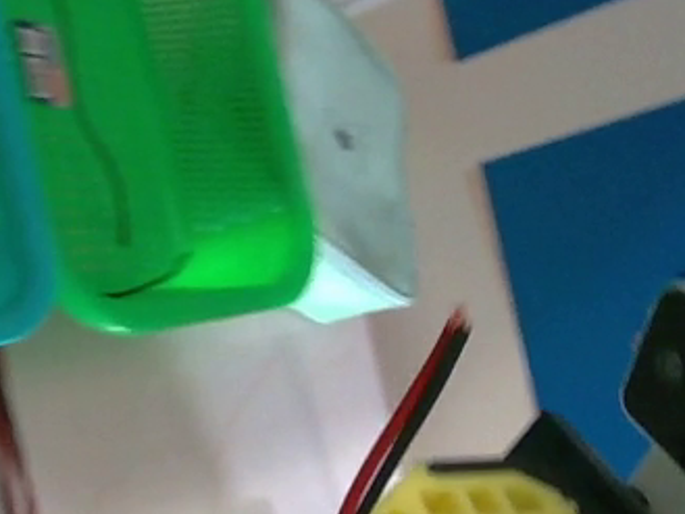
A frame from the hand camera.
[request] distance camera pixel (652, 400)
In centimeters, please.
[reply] 22.1
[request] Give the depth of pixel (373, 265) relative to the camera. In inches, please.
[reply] 26.5
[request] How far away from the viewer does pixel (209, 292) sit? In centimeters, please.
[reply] 45.9
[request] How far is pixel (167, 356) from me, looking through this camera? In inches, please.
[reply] 21.7
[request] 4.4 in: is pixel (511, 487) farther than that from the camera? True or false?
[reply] true
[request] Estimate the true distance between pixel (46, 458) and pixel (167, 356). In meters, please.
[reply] 0.132
